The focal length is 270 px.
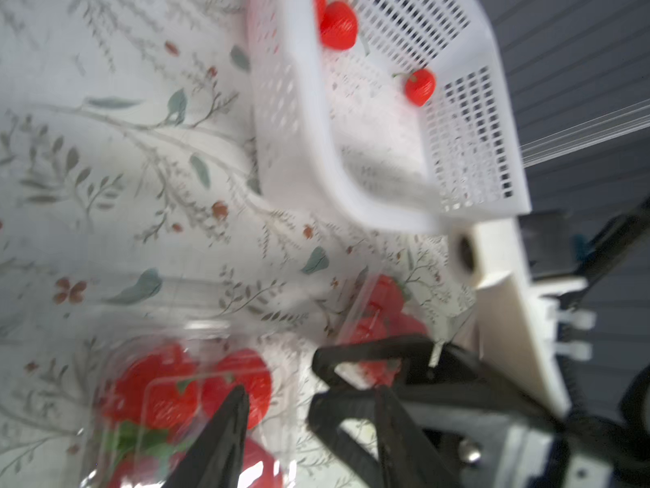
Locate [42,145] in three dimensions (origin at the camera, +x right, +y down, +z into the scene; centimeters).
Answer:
(-13.6, -4.4, 12.3)

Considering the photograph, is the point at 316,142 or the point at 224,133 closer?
the point at 316,142

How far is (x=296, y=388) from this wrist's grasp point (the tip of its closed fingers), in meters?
0.116

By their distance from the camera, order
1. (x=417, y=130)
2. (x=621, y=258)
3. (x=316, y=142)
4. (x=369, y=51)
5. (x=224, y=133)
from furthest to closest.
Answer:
(x=417, y=130)
(x=369, y=51)
(x=224, y=133)
(x=621, y=258)
(x=316, y=142)

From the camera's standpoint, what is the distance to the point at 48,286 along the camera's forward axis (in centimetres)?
11.7

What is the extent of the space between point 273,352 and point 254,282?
0.158 feet

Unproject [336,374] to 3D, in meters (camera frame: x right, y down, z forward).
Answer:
(0.007, 0.073, 0.164)

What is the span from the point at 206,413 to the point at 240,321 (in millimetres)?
62

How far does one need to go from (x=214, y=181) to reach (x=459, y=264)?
158mm

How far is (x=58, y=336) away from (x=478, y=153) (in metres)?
0.433

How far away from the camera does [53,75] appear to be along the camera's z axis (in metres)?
0.130

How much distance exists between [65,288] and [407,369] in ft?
0.602

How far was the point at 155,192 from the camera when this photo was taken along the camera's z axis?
0.154 meters

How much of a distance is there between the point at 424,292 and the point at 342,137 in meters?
0.201

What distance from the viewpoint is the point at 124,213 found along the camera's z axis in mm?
142

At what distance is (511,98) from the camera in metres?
0.578

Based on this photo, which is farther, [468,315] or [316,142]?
[468,315]

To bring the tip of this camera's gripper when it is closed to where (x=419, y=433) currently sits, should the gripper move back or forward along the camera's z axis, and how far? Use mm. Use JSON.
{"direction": "back", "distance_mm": 22}

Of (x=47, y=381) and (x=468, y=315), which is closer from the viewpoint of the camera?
(x=47, y=381)

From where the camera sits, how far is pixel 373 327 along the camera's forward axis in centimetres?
21.8

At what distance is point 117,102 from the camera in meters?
0.148

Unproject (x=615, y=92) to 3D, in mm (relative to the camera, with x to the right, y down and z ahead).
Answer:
(550, -270, 555)

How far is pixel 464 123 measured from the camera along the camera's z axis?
0.378 metres

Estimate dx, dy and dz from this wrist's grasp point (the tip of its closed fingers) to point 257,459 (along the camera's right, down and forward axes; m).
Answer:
(-0.027, 0.047, 0.036)

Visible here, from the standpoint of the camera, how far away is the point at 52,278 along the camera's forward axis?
0.118 metres

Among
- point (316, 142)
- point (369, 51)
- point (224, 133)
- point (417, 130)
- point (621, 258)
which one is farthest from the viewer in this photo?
point (417, 130)

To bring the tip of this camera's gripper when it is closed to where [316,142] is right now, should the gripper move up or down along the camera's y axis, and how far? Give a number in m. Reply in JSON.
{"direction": "up", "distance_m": 0.086}
